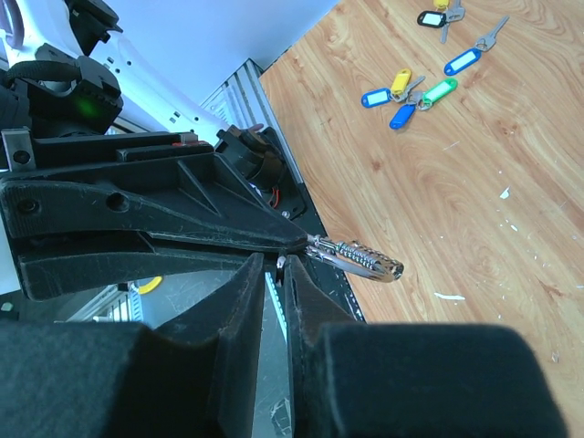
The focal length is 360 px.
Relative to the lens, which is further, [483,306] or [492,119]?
[492,119]

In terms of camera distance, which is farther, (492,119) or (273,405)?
(273,405)

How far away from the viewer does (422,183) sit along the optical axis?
18.82 inches

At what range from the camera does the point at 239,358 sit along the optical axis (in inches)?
3.02

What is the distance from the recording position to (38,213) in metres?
0.140

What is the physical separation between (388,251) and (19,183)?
0.424m

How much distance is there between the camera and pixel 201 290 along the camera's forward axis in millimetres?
673

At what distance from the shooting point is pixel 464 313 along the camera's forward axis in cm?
40.8

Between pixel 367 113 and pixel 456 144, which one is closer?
pixel 456 144

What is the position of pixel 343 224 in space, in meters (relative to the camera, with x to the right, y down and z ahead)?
(0.081, 0.012, 0.534)

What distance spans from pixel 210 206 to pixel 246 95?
0.641m

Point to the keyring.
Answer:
(356,257)

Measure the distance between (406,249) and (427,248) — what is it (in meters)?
0.027

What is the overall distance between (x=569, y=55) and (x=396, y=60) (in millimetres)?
221

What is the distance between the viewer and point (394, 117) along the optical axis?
51.7 cm

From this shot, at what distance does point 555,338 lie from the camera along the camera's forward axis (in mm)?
354

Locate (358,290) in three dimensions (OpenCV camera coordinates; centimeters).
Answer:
(9.5, 10.2, 49.2)

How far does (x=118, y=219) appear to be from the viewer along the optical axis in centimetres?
15.0
